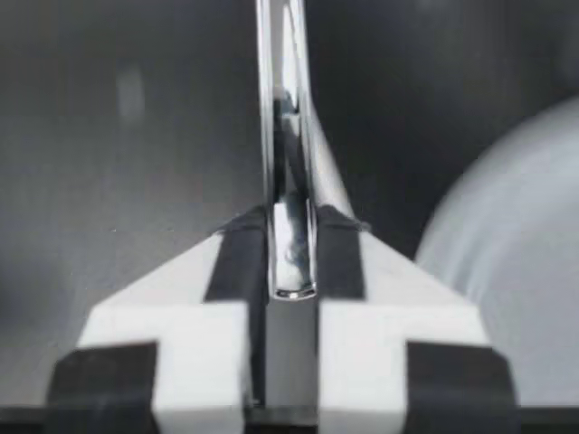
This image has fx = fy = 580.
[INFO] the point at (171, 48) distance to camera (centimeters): 42.0
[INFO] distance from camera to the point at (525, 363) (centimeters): 28.1
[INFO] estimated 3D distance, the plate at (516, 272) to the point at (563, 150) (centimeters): 7.2
